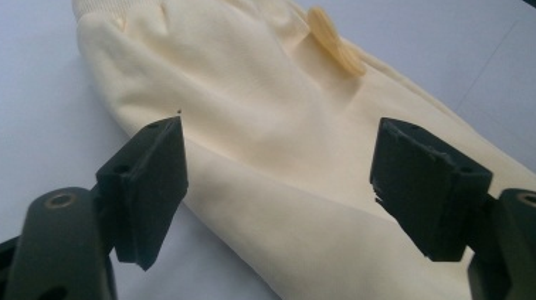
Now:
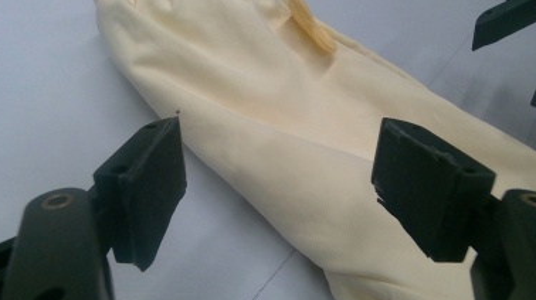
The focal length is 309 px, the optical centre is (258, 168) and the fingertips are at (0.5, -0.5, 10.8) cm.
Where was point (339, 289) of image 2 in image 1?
out of view
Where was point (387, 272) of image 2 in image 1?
out of view
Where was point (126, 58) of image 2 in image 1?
[112, 95]
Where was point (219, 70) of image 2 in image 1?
[223, 108]
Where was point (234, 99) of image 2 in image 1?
[241, 143]
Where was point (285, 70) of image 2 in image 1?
[300, 101]
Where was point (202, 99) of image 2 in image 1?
[201, 149]
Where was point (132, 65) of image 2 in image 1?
[119, 104]
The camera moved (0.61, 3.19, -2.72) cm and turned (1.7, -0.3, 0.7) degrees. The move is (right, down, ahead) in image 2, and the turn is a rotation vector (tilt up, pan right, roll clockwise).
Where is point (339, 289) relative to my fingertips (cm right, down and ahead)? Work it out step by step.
Same point in image 1: out of view, so can't triangulate
Estimated depth ~ 14.8 cm
Right of the camera = (x - centre x) * depth / focal length = (339 - 258) * 14.8 / 309 = 3.9 cm
Down from the camera = (y - centre y) * depth / focal length = (289 - 168) * 14.8 / 309 = 5.8 cm
Offset = (right, down, depth) - fingertips = (3.9, 5.8, 14.8) - (0.5, -0.5, 10.8) = (3.4, 6.3, 4.0) cm
Between the fingers? no
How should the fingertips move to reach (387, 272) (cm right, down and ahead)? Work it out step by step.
Same point in image 1: out of view, so can't triangulate
Estimated depth ~ 13.7 cm
Right of the camera = (x - centre x) * depth / focal length = (387 - 258) * 13.7 / 309 = 5.7 cm
Down from the camera = (y - centre y) * depth / focal length = (272 - 168) * 13.7 / 309 = 4.6 cm
Offset = (right, down, depth) - fingertips = (5.7, 4.6, 13.7) - (0.5, -0.5, 10.8) = (5.2, 5.1, 2.9) cm
Between the fingers? no
